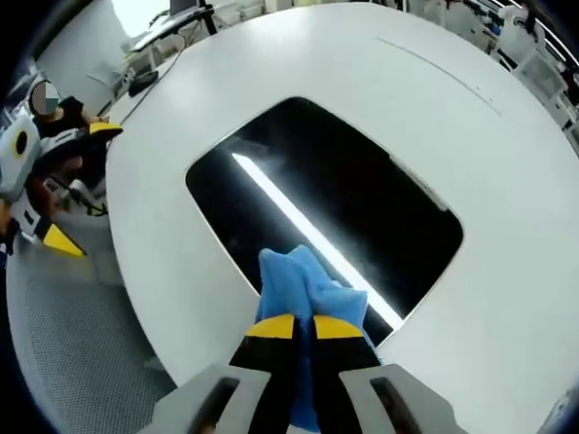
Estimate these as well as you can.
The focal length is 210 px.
How far from the spot at (x=452, y=108) is the spot at (x=351, y=322) (cm)? Round it.

The 3D distance between the spot at (x=351, y=322) and the spot at (x=452, y=108) comes to 30 cm.

How far from the spot at (x=321, y=193) is the spot at (x=362, y=68) (cm)? Round it.

The 3D distance between the spot at (x=362, y=68) and the spot at (x=321, y=193) comes to 23 cm.

How far from the spot at (x=267, y=127) is the spot at (x=357, y=72) (cm)? Round it.

The 3D distance between the spot at (x=357, y=72) and the spot at (x=267, y=127) comes to 17 cm.

I wonder if the spot at (x=267, y=127) is further away from the camera than the spot at (x=357, y=72). (Y/N)

N

Need the camera-distance difference: the spot at (x=185, y=127) minus the spot at (x=321, y=193). Give it in cm. Round it.

The extra depth of the spot at (x=185, y=127) over the spot at (x=321, y=193) is 7 cm.

closer to camera: the spot at (x=452, y=108) or the spot at (x=362, y=68)?

Weighing the spot at (x=452, y=108) against the spot at (x=362, y=68) for camera distance, the nearer is the spot at (x=452, y=108).

In this photo, does the spot at (x=351, y=322) lie less than 25 cm from the point the shot was taken from? (Y/N)

Y

